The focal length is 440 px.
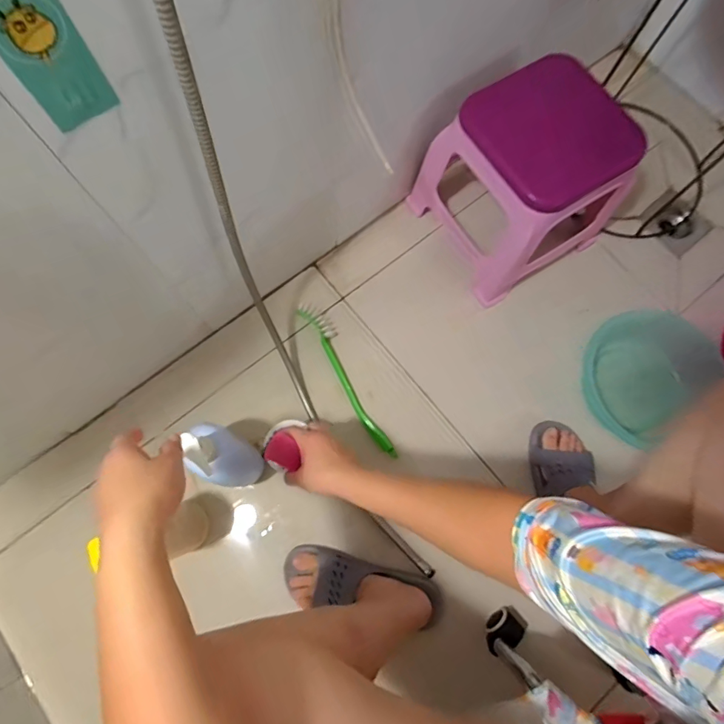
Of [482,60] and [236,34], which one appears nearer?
[236,34]

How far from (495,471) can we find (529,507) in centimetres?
46.2

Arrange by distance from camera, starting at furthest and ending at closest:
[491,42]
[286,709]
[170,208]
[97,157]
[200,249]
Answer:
1. [491,42]
2. [200,249]
3. [170,208]
4. [97,157]
5. [286,709]

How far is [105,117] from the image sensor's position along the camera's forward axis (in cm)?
40.7

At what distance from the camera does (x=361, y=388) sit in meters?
0.868

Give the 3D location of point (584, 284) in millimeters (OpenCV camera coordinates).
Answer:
(552, -192, 1103)

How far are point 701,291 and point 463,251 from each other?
0.612 m

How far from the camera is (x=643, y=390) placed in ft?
2.937

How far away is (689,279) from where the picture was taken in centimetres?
103.2

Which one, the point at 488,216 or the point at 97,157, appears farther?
the point at 488,216

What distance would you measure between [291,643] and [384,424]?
0.494 metres

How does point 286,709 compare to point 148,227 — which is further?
point 148,227

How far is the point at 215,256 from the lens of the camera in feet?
2.238

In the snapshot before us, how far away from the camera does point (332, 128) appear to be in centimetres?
61.9

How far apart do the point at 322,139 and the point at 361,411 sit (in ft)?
1.512

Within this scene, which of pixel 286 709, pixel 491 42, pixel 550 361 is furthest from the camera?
pixel 550 361

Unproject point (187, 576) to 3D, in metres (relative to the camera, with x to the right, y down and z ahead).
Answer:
(-0.300, 0.368, 0.763)

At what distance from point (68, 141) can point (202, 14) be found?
190 mm

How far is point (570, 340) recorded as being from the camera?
1.187m

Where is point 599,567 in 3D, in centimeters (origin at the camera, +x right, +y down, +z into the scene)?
(16.4, 14.2, 30.6)

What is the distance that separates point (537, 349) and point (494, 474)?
0.542 meters

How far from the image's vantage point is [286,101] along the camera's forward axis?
22.09 inches

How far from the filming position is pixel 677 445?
1.802 feet
